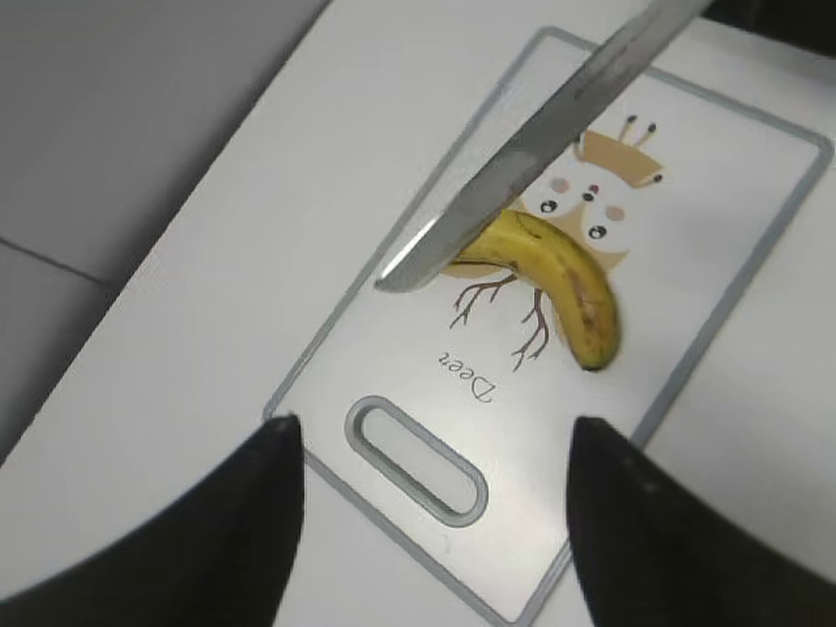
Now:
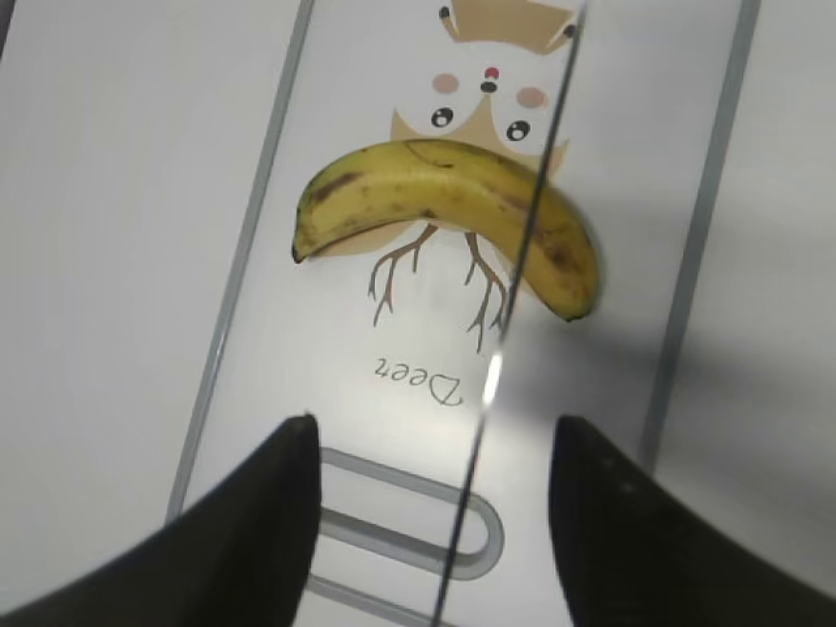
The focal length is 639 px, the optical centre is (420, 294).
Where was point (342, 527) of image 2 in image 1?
[378, 458]
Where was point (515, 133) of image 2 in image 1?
[594, 233]
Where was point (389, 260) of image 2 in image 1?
[477, 288]
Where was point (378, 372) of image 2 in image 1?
[440, 361]
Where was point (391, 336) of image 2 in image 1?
[459, 340]
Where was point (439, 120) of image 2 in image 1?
[545, 207]
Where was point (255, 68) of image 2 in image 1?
[436, 135]
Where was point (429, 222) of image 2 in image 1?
[512, 272]
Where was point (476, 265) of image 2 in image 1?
[534, 312]
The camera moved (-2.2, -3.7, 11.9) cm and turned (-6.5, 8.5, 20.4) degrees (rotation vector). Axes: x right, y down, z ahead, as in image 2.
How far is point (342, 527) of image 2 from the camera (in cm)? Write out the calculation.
In image 1: (378, 458)
Lens distortion: small
With the camera's turn undone = (378, 458) rotated by (6.5, -8.5, -20.4) degrees = (332, 407)
Parallax in y = 407 - 527 = -120 px
Pixels from centre = 407 - 294 = 113 px
Depth = (focal length · move down - pixels from centre · move ahead) / parallax = (639 · (-3.7) - 113 · 11.9) / (-120) = (-2364.3 - 1344.7) / (-120) = -3709 / (-120) = 30.9 cm
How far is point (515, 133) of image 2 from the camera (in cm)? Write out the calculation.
In image 1: (594, 233)
Lens distortion: small
With the camera's turn undone = (594, 233) rotated by (6.5, -8.5, -20.4) degrees = (455, 122)
Parallax in x = 455 - 515 = -60 px
Pixels from centre = 455 - 420 = 35 px
Depth = (focal length · move right - pixels from centre · move ahead) / parallax = (639 · (-2.2) - 35 · 11.9) / (-60) = (-1405.8 - 416.5) / (-60) = -1822.3 / (-60) = 30.4 cm
